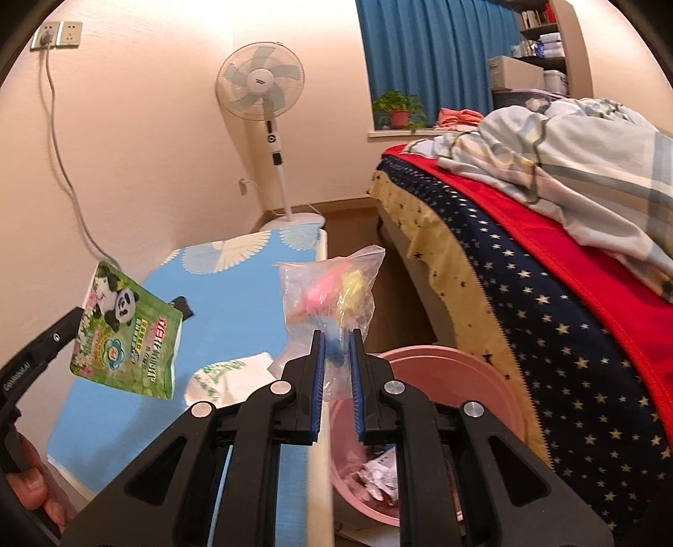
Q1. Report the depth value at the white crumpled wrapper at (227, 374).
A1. 0.27 meters

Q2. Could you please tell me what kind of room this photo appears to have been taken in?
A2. A bedroom

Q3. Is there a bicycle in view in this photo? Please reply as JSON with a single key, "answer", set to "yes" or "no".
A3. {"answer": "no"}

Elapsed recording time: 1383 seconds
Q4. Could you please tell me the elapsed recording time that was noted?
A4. The elapsed recording time is 1383 seconds.

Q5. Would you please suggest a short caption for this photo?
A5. Gripper holding a clear plastic bag indoors

